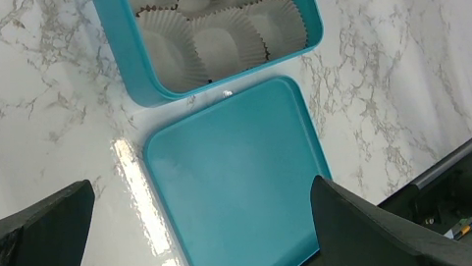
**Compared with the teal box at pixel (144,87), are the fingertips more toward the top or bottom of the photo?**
Bottom.

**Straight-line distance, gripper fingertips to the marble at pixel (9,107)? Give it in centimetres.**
19.9 centimetres.

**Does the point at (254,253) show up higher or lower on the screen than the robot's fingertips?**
Lower.

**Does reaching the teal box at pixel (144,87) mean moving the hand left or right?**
Left.

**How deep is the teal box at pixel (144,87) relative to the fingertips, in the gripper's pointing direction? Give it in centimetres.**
13.6 centimetres.

